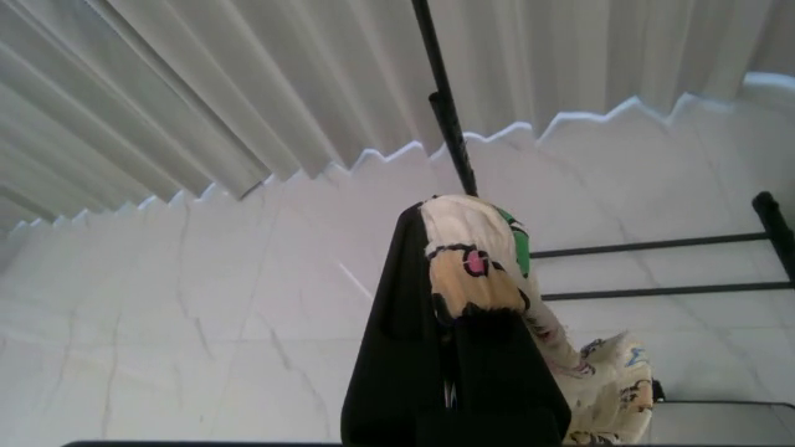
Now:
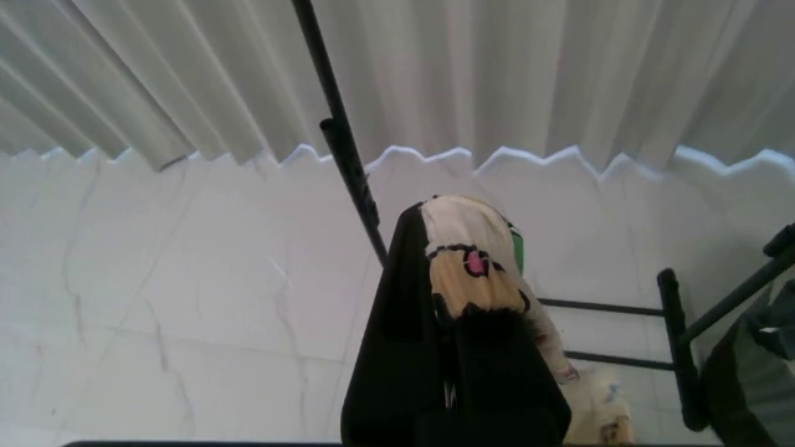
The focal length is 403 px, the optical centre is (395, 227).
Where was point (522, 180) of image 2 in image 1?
[586, 140]
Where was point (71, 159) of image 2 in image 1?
[163, 204]
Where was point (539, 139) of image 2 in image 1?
[598, 98]
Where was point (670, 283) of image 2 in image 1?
[768, 206]
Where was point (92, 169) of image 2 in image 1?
[182, 210]
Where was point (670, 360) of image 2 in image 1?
[786, 279]
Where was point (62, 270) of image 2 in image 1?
[178, 299]
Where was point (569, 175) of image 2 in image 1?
[633, 126]
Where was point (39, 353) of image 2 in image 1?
[176, 371]
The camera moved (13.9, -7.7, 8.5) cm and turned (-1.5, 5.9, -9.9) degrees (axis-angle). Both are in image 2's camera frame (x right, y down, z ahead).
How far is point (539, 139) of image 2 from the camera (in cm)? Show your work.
In image 1: (598, 98)
Lens distortion: small
Corrected for the turn = (598, 98) rotated by (1.5, -5.9, 9.9) degrees = (569, 125)
Parallax in x = 569 − 539 = 30 px
Pixels from centre = 569 − 395 = 174 px
Depth = (focal length × move right − pixels from centre × move ahead) / parallax = (403 × 13.9 − 174 × 8.5) / 30 = (5601.7 − 1479) / 30 = 4122.7 / 30 = 137.4 cm
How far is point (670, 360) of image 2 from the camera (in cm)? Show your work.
In image 1: (786, 279)
Lens distortion: small
Corrected for the turn = (786, 279) rotated by (1.5, -5.9, 9.9) degrees = (699, 321)
Parallax in y = 321 − 360 = -39 px
Pixels from centre = 321 − 227 = 94 px
Depth = (focal length × move down − pixels from centre × move ahead) / parallax = (403 × (-7.7) − 94 × 8.5) / (-39) = (-3103.1 − 799) / (-39) = -3902.1 / (-39) = 100.1 cm
